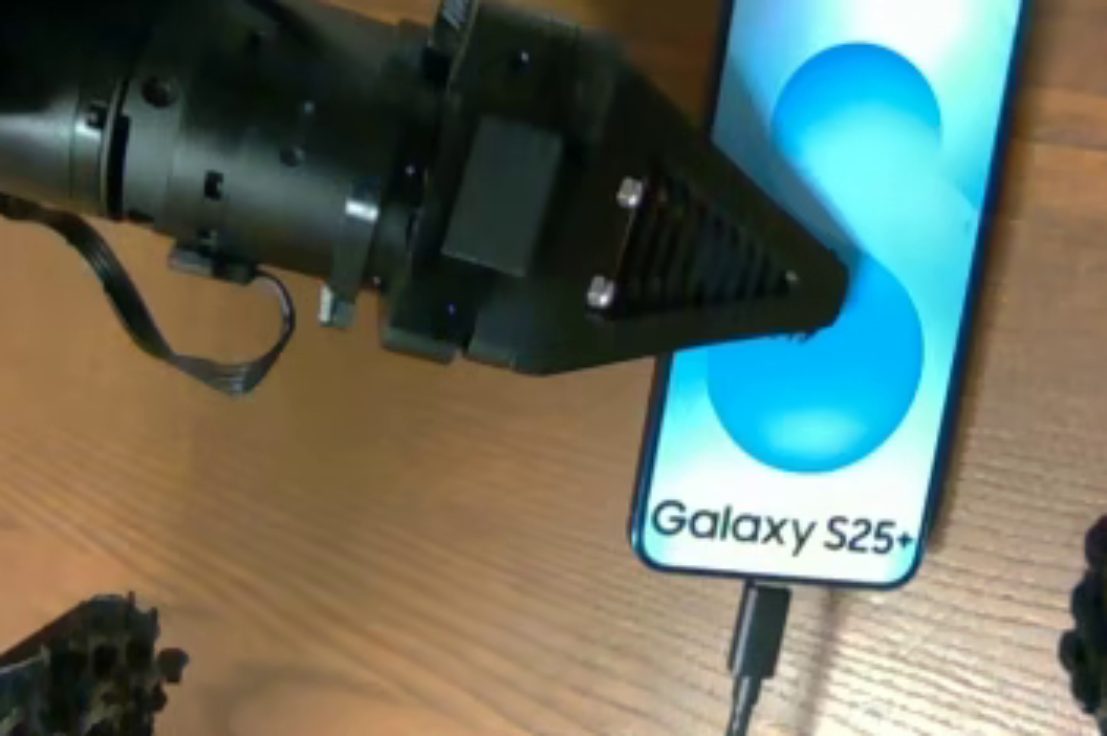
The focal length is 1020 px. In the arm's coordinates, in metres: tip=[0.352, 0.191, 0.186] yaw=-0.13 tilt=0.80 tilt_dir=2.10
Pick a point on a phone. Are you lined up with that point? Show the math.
Phone: at (803, 419)
Where the gripper would land if lowered straight down: (987, 536)
Gap right in the image ~ -0.034 m
Gap up in the image ~ 0.029 m
Image right, in the arm's axes = (cos(yaw), sin(yaw)) = (cos(-0.13), sin(-0.13)) = (0.992, -0.130)
Image up, in the arm's axes = (-sin(yaw), cos(yaw)) = (0.130, 0.992)
Move = gap right * image right + gap up * image up = -0.034 * (0.992, -0.130) + 0.029 * (0.130, 0.992) = (-0.030, 0.033) m
New position = tip + move = (0.352, 0.191) + (-0.030, 0.033) = (0.322, 0.224) m
Distance to move = sqrt((-0.030)**2 + 0.033**2) = 0.045 m
Lined up (within 0.02 m)? 0.045 >= 0.02, so no
